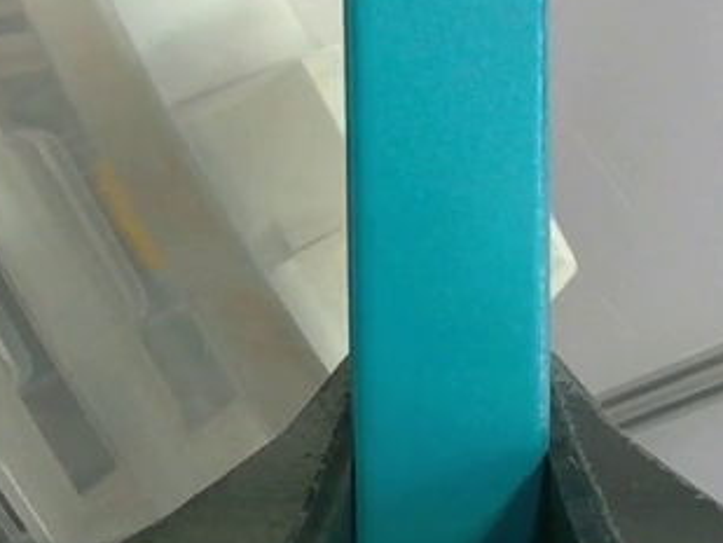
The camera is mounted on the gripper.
### How much farther away does the spot at (663, 94) sit than the spot at (436, 490) (inches)? Return JSON.
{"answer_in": 20.7}

### Work out how far the spot at (614, 387) is from the camera's viewpoint. (in inches) Return JSON.
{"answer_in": 31.7}

### 6 in — is the teal folder located at (445, 40) closer than that to the camera? Return JSON.
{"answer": true}

### How far is the spot at (324, 328) from me, looking through this camera (inches)? Return JSON.
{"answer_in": 14.0}

### What is the distance between the camera and the spot at (78, 232) (inches)? Return JSON.
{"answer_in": 14.8}

